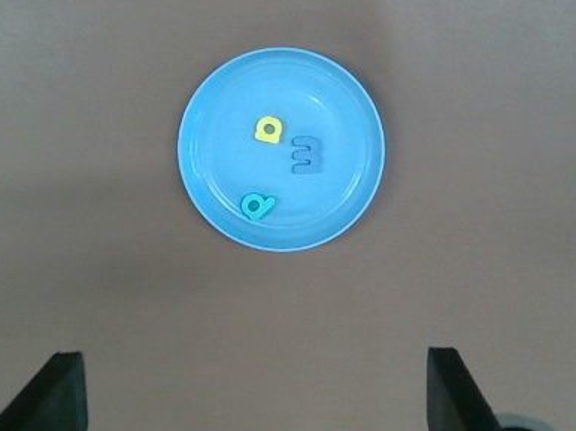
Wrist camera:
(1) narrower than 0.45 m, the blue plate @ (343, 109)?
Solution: Yes.
